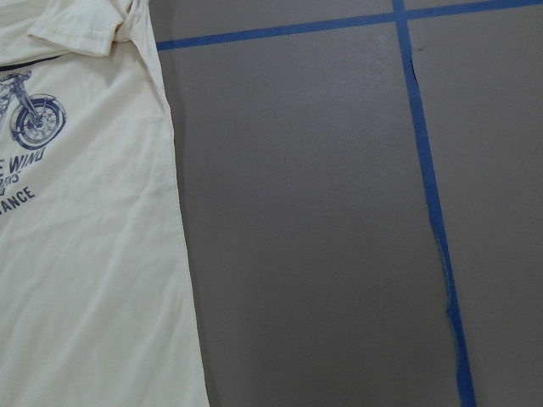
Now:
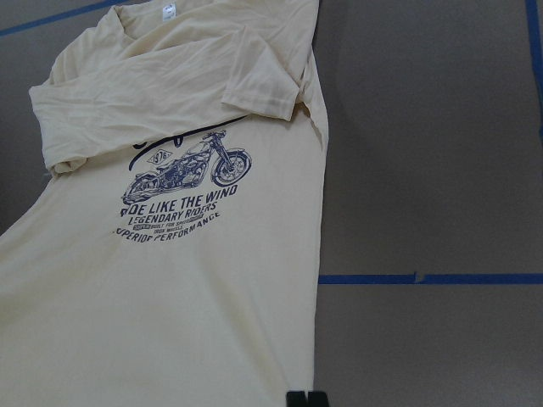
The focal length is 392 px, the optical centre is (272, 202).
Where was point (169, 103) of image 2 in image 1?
out of view
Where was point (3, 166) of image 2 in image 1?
out of view
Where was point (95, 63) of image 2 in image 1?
out of view
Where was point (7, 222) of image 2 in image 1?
out of view
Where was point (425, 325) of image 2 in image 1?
out of view
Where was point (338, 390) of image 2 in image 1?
out of view
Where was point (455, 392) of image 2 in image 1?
out of view
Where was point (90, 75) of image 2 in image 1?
out of view
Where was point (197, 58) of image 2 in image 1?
out of view
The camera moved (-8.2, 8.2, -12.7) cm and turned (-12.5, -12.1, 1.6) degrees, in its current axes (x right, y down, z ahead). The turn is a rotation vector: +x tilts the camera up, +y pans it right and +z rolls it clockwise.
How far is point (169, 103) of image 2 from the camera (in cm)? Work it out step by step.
In image 1: out of view, so can't triangulate
Depth by eye ≈ 50.4 cm
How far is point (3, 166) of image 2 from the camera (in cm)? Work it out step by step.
In image 1: out of view, so can't triangulate
Depth by eye ≈ 60.9 cm
